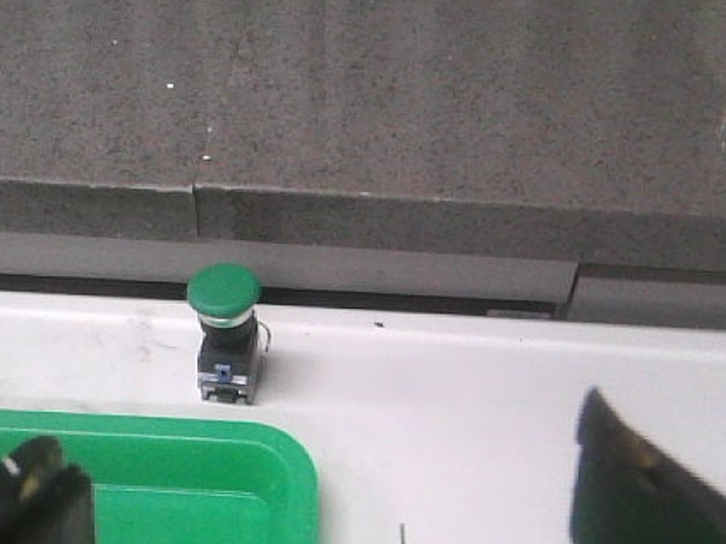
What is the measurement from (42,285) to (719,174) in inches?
16.27

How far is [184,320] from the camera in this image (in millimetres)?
515

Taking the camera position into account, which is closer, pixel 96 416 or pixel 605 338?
pixel 96 416

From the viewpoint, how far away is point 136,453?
0.41 metres

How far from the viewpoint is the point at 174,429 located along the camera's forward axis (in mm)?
417

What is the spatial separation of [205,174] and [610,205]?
0.22 metres

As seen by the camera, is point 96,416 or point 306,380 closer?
point 96,416

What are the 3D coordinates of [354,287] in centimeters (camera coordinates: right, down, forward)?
(-0.6, 1.0, 53.3)

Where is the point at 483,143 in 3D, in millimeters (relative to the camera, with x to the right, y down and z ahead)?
(71, -76, 506)

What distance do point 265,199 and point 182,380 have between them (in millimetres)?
114

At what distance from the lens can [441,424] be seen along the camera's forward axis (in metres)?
0.47

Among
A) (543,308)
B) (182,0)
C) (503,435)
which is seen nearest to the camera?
(503,435)

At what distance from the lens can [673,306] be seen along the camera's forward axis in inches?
20.78

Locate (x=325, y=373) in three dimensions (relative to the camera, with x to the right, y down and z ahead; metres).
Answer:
(-0.022, 0.059, 0.490)

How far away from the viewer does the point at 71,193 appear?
0.46 meters

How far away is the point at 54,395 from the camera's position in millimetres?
467

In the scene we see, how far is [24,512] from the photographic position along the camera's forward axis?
0.305 feet

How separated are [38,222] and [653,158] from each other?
35.7 cm

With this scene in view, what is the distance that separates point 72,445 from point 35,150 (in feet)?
0.58

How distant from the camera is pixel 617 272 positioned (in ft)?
1.68

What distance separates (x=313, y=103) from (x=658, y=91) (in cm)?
22.3

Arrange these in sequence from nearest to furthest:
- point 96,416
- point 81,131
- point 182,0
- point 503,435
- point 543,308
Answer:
point 96,416 → point 503,435 → point 81,131 → point 543,308 → point 182,0
